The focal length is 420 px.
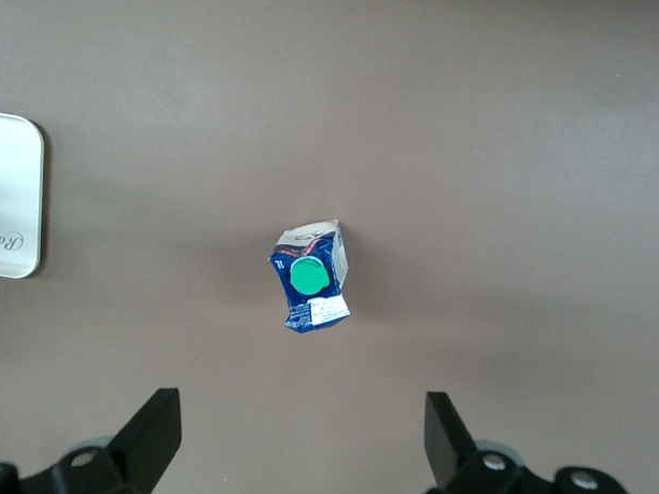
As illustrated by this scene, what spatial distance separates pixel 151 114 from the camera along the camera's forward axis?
1.792ft

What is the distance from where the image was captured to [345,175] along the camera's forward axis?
547 mm

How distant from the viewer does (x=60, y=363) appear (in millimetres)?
609

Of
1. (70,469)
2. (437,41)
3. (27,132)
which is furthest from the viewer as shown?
(27,132)

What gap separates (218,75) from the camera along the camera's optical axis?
53.4 centimetres

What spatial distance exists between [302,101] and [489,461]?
499mm

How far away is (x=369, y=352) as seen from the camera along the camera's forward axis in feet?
1.92

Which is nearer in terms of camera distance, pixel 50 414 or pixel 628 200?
pixel 628 200

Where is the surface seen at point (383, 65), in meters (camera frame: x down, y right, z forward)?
(-0.229, 0.068, 0.523)

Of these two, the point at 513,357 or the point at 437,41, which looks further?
the point at 513,357

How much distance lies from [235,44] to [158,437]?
0.51 metres

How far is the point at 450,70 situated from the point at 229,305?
42.5 centimetres

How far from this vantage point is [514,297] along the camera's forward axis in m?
0.56

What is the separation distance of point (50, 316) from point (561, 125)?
74.7 centimetres

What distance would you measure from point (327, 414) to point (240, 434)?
0.13 metres

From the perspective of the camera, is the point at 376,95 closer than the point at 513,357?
Yes

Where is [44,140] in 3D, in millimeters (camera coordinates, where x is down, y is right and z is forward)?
(-143, -381, 558)

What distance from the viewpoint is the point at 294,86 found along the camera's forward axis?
53.2 cm

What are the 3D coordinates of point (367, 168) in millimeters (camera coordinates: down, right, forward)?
(-102, 50, 544)

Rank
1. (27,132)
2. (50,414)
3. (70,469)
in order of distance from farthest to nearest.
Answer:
(50,414), (27,132), (70,469)

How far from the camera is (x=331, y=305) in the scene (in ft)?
1.23

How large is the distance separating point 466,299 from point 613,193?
0.23m

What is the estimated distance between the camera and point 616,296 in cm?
55.5
